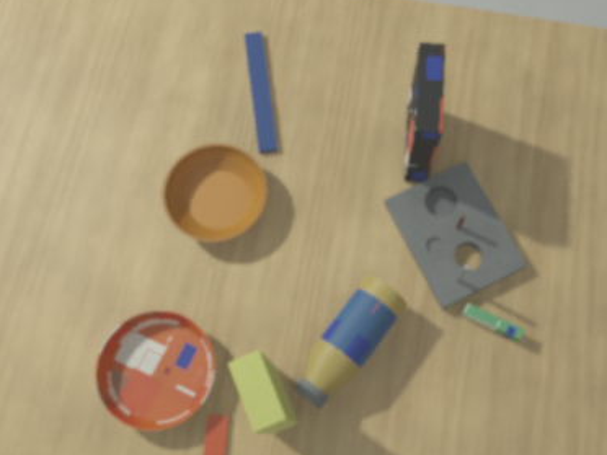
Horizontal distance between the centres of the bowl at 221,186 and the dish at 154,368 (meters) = 0.170
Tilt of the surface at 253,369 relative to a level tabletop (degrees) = 1
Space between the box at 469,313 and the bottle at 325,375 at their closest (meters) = 0.052
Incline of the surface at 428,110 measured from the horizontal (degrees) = 0
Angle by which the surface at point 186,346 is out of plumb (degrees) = 90
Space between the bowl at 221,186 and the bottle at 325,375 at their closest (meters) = 0.113
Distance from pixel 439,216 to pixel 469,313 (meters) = 0.102
